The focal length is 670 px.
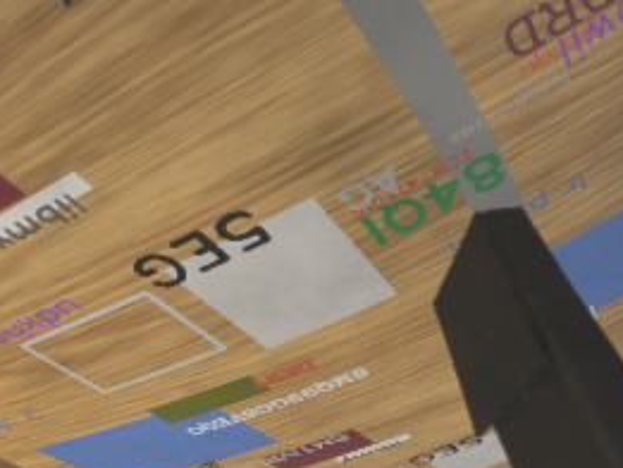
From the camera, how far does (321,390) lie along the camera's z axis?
0.34 metres

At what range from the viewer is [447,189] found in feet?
0.77

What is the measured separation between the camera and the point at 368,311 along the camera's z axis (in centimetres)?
28.7

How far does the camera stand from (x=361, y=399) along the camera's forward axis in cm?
35.5

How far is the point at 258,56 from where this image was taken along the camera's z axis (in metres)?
0.18

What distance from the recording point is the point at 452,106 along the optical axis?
20.6 cm

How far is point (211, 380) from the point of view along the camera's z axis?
0.32m

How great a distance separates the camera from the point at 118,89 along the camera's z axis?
0.586ft
